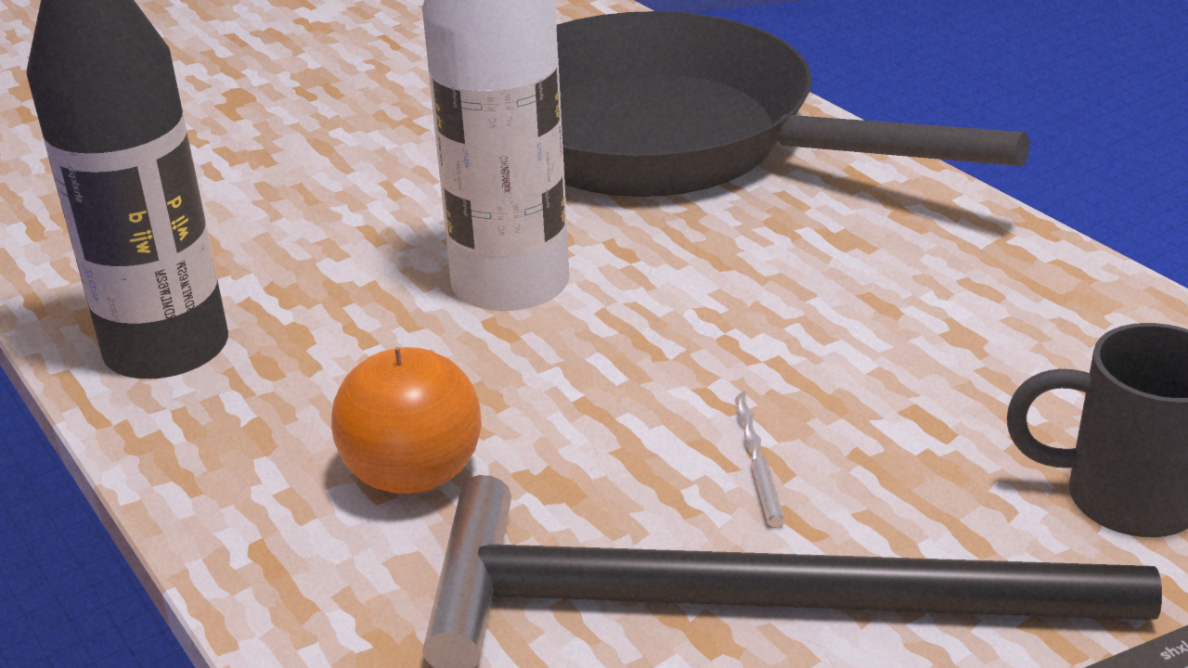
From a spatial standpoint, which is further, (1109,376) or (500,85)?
(500,85)

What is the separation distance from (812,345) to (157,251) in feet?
1.252

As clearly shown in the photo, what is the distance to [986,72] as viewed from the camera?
3341 mm

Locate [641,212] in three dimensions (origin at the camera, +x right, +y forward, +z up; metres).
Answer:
(0.033, 1.047, 0.082)

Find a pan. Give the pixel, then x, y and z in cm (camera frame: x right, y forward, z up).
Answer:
(712, 102), at (9.0, 117.2, 17.6)

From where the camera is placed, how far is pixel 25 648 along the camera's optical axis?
2.026 m

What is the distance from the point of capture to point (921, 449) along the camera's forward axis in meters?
0.830

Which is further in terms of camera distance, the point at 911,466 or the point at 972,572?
the point at 911,466

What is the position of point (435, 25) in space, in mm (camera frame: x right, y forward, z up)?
(-88, 859, 172)

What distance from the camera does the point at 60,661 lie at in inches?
78.93

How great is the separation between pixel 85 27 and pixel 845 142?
49.1cm

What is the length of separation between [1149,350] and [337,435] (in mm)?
415

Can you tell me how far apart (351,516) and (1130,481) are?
1.287 feet

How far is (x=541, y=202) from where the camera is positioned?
3.020ft

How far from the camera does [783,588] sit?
2.363ft

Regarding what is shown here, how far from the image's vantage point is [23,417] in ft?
8.005

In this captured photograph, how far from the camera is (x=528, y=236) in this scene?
92.7 centimetres

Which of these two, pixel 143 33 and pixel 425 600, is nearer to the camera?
pixel 425 600
